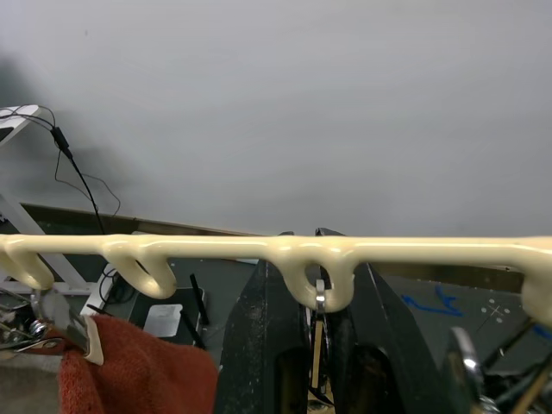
Figure out whether the spot at pixel (330,323) or the spot at pixel (96,287) is nearer the camera.
a. the spot at pixel (96,287) b. the spot at pixel (330,323)
b.
How far into the scene is the clip at (318,332), counting from the camera?
a. 12.6 cm b. 7.1 cm
b.
What distance is the spot at pixel (464,313) from the camera at?
a. 147.2 cm b. 90.9 cm
b.
